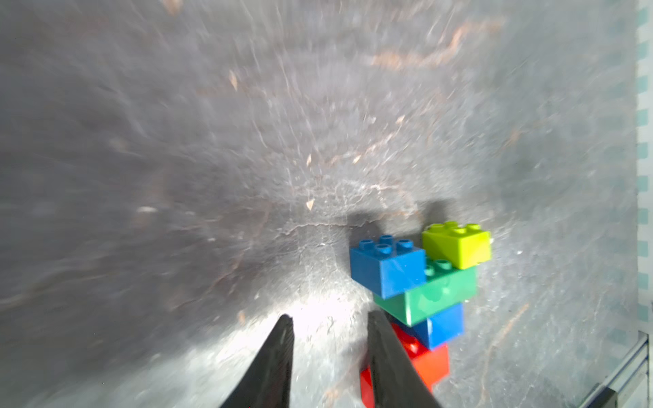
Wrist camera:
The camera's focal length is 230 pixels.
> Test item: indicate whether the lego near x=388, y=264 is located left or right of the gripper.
right
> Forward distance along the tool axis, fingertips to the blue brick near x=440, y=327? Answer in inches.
1.1 inches
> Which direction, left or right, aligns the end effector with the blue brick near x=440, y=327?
right
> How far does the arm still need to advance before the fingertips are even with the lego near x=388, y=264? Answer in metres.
0.033 metres
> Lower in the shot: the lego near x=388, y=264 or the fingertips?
the fingertips
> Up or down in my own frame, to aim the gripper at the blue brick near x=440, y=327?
down
